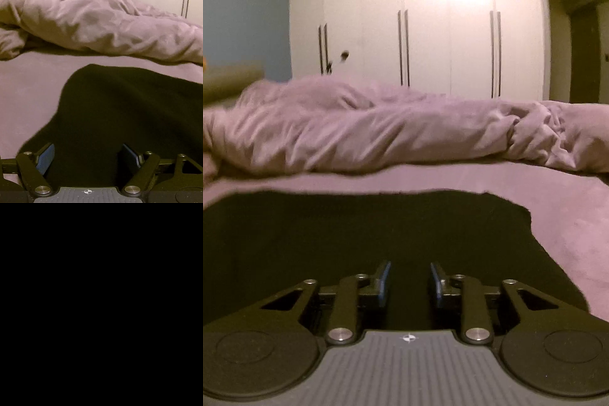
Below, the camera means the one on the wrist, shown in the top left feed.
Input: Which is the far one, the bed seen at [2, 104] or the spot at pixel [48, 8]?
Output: spot at pixel [48, 8]
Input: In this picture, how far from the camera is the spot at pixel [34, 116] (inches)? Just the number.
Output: 10.2
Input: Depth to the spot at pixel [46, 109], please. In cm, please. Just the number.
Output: 27.5
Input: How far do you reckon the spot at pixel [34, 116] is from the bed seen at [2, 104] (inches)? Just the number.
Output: 3.7
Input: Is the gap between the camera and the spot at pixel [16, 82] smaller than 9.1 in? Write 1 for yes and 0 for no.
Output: 0
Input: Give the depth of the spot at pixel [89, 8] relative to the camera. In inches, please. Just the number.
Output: 17.2
